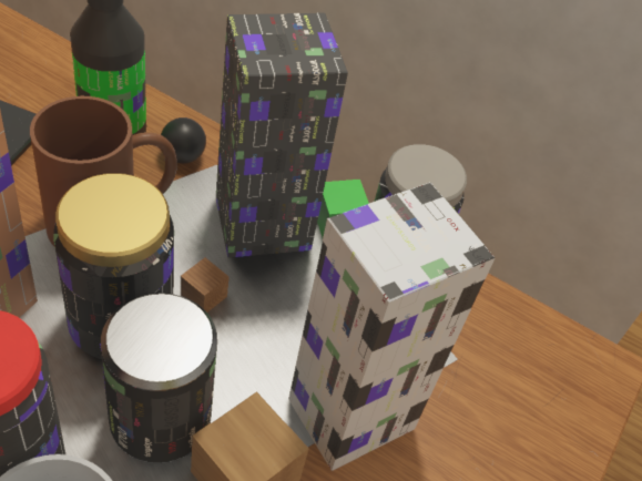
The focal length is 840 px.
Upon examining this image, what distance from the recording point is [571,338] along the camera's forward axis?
0.723 meters

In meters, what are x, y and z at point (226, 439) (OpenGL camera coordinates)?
(-0.063, -0.132, -0.558)

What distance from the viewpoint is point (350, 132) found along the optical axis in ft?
3.866

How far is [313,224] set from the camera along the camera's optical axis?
2.352ft

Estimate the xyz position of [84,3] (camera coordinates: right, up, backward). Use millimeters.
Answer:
(-373, 374, -1322)

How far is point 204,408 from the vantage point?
0.572 m

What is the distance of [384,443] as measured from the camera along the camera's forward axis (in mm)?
631

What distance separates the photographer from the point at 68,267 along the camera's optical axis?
568mm

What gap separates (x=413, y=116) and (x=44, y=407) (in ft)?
2.357

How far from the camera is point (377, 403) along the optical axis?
1.838ft

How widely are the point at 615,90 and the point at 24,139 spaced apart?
2.027 feet

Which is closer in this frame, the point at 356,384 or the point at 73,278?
the point at 356,384

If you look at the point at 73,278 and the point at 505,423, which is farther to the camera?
the point at 505,423

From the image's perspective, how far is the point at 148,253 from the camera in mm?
564

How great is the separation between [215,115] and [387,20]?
38.8cm

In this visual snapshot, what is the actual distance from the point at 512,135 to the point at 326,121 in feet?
1.536
